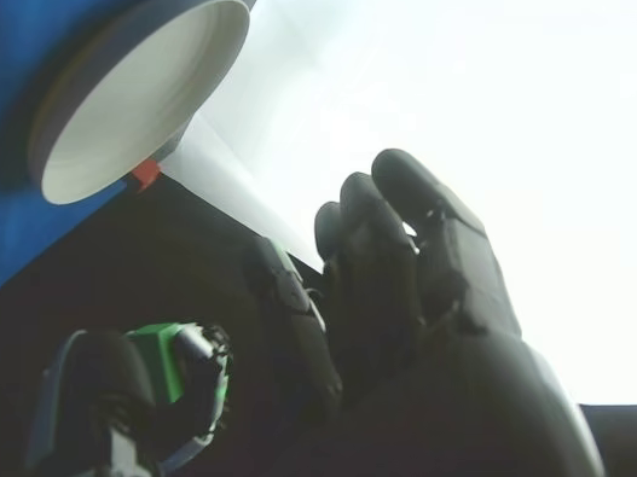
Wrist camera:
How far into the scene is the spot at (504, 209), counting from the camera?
48.4 cm.

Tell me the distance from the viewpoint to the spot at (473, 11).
36.3 cm.

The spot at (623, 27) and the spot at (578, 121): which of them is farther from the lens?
The spot at (578, 121).

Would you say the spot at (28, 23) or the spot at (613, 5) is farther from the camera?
The spot at (613, 5).

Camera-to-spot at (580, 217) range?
45.4 cm.

